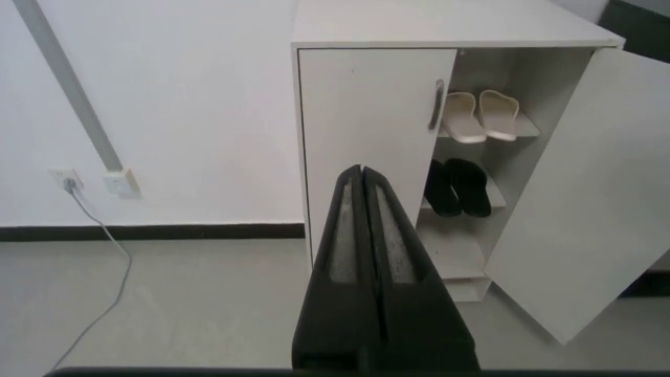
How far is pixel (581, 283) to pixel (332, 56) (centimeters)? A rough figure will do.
Looks like 59 cm.

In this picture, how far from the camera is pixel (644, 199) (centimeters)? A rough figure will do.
Pixel (644, 199) sits about 49 cm away.

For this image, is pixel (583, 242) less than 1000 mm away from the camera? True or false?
true

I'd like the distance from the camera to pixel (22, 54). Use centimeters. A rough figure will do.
Close to 69 cm.

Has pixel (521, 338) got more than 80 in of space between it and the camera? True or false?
false

